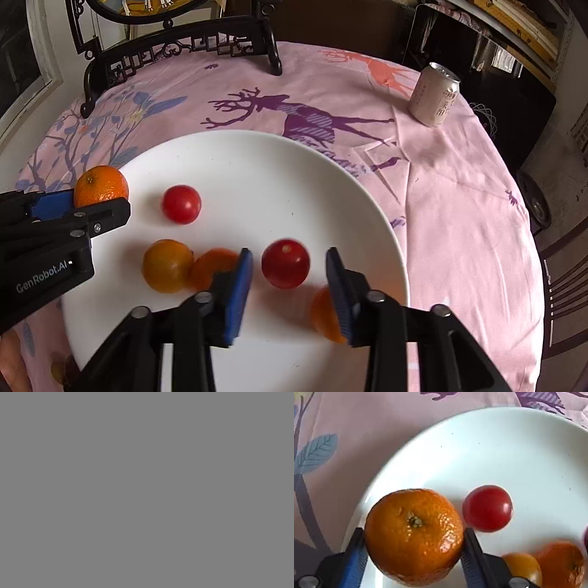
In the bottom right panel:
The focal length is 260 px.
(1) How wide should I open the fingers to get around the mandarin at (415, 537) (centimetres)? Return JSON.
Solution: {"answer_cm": 4.1}
